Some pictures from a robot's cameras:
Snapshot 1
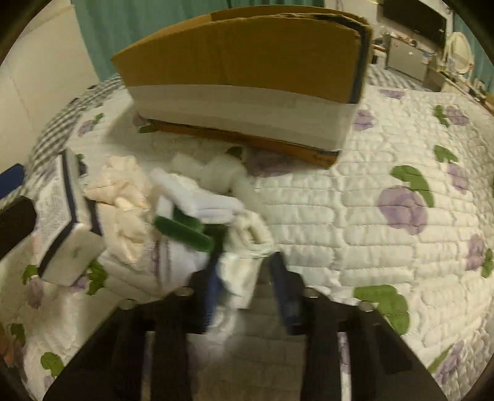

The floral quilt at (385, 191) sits 12 centimetres from the camera.
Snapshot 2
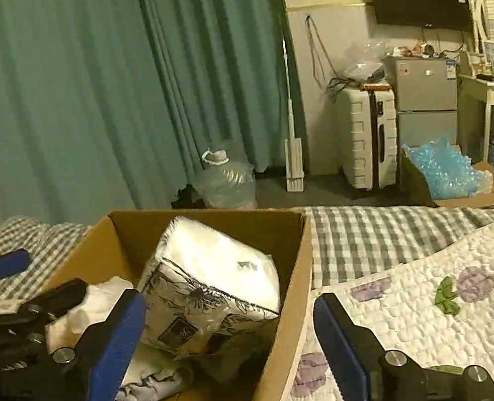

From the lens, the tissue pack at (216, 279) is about 17 centimetres away.
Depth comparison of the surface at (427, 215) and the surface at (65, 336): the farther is the surface at (427, 215).
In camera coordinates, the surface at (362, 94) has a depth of 141 centimetres.
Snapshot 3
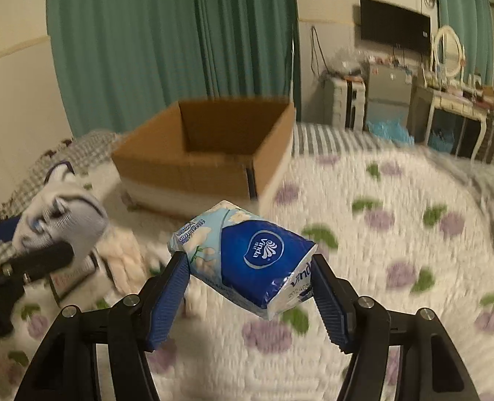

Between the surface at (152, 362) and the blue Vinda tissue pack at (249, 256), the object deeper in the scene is the surface at (152, 362).
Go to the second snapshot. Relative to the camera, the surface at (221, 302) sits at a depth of 17 centimetres.
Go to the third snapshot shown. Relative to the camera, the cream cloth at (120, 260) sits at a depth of 23 centimetres.
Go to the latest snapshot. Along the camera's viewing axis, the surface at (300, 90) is 184 centimetres out.
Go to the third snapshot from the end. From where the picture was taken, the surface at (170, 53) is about 9 centimetres away.
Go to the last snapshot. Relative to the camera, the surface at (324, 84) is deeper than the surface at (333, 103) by 26 centimetres.
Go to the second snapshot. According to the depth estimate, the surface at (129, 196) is 148 centimetres from the camera.
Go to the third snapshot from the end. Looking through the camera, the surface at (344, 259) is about 10 centimetres away.
